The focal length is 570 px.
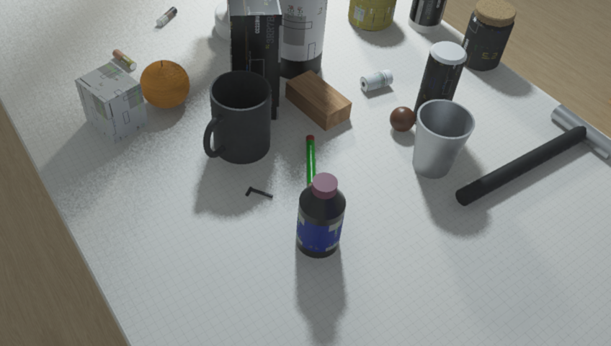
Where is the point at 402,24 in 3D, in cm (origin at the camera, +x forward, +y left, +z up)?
(108.9, -18.6, 28.5)

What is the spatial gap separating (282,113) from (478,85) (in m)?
0.35

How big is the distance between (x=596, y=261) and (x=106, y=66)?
730mm

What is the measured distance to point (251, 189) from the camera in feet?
2.58

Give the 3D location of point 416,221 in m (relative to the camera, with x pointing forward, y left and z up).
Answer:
(0.773, -0.151, -0.066)

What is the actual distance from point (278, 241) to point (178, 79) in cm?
29.8

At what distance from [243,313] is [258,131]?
252mm

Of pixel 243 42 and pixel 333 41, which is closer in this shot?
pixel 243 42

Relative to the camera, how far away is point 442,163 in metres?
0.79

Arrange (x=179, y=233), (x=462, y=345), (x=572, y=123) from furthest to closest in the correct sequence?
(x=572, y=123), (x=179, y=233), (x=462, y=345)

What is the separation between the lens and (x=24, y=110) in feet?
2.85

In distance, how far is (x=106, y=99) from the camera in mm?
780

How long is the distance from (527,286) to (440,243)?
4.64 inches

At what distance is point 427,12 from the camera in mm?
1041

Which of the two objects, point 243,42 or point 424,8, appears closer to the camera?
point 243,42

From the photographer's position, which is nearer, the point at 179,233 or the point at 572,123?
the point at 179,233

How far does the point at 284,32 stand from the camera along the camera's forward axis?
2.931 feet

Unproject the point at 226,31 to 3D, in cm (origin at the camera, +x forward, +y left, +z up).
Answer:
(99.9, 13.9, 24.9)

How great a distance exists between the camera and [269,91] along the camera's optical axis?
0.78 metres

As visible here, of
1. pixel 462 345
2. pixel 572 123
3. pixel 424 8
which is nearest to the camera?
pixel 462 345

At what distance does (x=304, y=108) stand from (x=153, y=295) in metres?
0.38

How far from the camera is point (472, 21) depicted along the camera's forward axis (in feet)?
3.14

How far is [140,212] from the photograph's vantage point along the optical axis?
2.476 ft
